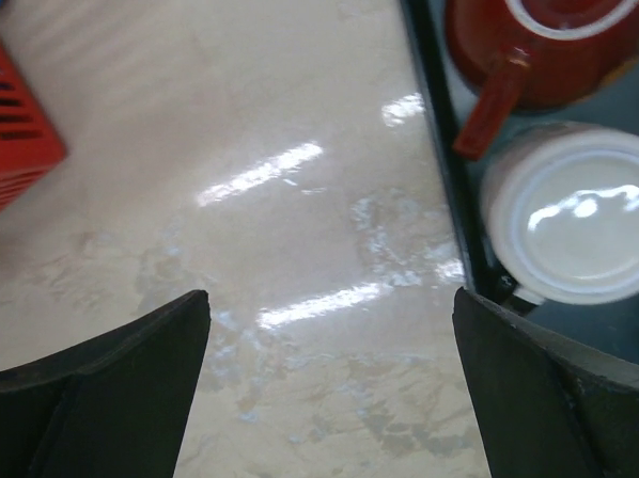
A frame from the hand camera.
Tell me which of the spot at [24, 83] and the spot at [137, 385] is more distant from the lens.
the spot at [24, 83]
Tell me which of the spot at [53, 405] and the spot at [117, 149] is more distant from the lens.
the spot at [117, 149]
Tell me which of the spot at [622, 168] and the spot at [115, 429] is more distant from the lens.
the spot at [622, 168]
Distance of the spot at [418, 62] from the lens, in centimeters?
25 cm
